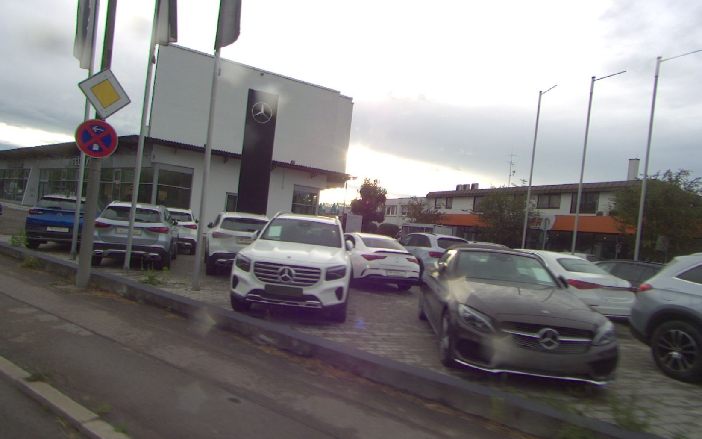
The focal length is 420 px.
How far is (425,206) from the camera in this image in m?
54.0

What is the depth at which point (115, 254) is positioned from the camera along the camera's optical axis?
32.5ft

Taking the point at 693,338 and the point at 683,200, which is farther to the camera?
the point at 683,200

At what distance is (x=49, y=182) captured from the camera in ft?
127

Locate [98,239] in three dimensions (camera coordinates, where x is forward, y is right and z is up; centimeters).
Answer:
(976, -579, -45)

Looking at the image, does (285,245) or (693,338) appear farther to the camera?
(285,245)

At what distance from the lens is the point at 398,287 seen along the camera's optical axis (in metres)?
11.9

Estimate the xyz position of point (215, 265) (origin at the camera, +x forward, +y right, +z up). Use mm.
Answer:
(10419, -3346, -1100)

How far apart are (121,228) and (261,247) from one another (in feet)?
17.3

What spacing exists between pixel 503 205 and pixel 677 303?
32.0 metres

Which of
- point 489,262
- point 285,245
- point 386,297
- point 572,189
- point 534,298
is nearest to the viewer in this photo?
point 534,298

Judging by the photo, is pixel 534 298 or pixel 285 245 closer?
pixel 534 298

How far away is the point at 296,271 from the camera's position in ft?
19.6

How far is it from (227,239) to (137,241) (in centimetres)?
206

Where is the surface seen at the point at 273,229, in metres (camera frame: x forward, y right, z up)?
(7.55, -1.38, -0.18)

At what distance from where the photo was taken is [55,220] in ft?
39.7

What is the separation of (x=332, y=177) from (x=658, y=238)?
20762mm

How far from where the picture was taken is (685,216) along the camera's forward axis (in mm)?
25139

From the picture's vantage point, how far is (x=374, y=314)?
7541 millimetres

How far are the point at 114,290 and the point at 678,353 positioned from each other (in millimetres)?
8065

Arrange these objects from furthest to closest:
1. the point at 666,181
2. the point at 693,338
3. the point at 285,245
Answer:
the point at 666,181
the point at 285,245
the point at 693,338

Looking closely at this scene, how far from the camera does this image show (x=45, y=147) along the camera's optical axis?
35043 mm

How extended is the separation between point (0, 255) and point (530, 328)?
1043 centimetres
